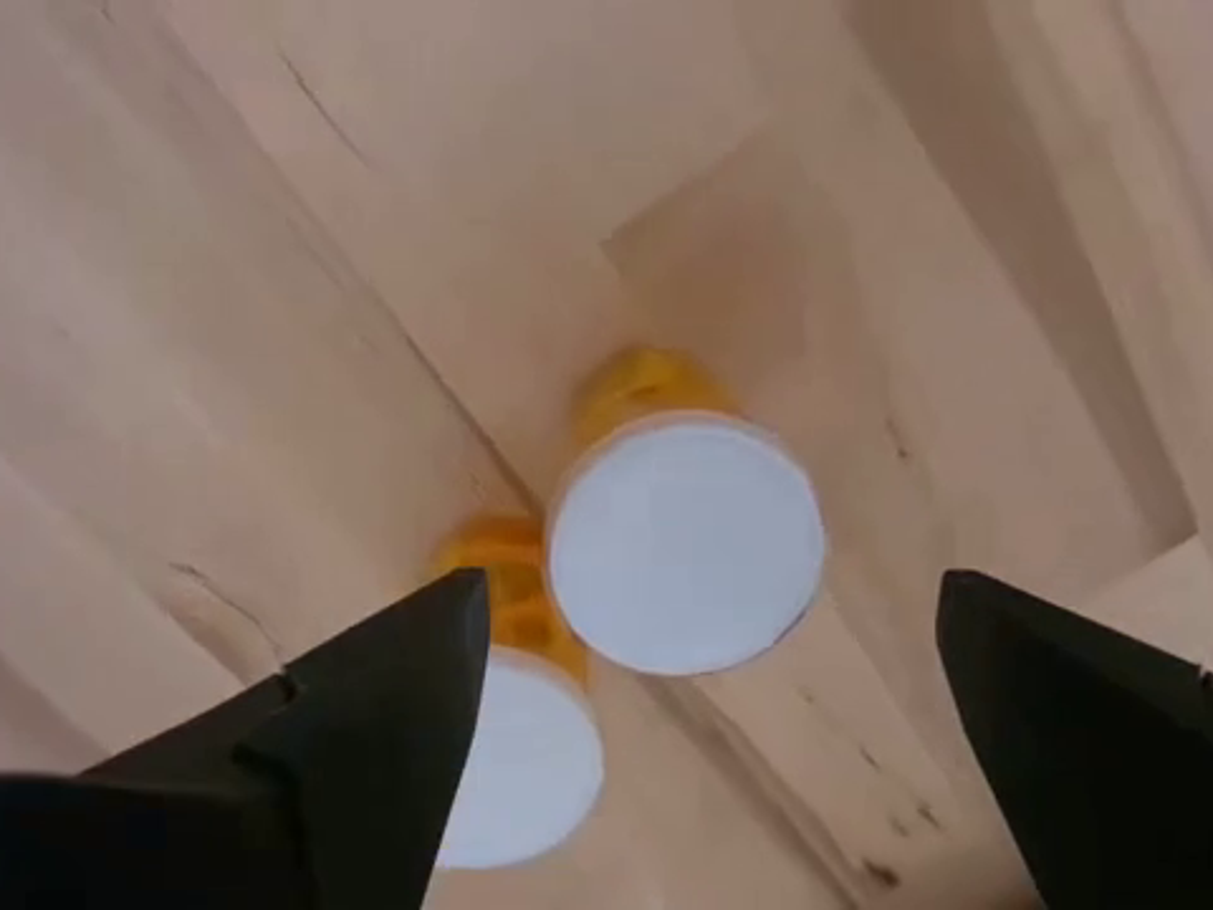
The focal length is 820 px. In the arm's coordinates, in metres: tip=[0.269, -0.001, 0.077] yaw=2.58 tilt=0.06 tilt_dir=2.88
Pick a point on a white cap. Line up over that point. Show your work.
White cap: at (688, 534)
Where the gripper would land: (706, 529)
Offset right in the picture: about -0.003 m
Offset up in the picture: about -0.001 m
Picture right, in the arm's axes = (cos(yaw), sin(yaw)) = (cos(2.58), sin(2.58)) = (-0.846, 0.533)
Picture up, in the arm's axes = (-sin(yaw), cos(yaw)) = (-0.533, -0.846)
Move = offset right * picture right + offset up * picture up = -0.003 * (-0.846, 0.533) + (-0.001) * (-0.533, -0.846) = (0.003, -0.001) m
Target = tip + move = (0.269, -0.001) + (0.003, -0.001) = (0.272, -0.002) m
Distance to move = sqrt(0.003^2 + (-0.001)^2) = 0.003 m
Lined up to begin with (within 0.02 m)? 0.003 < 0.02, so yes
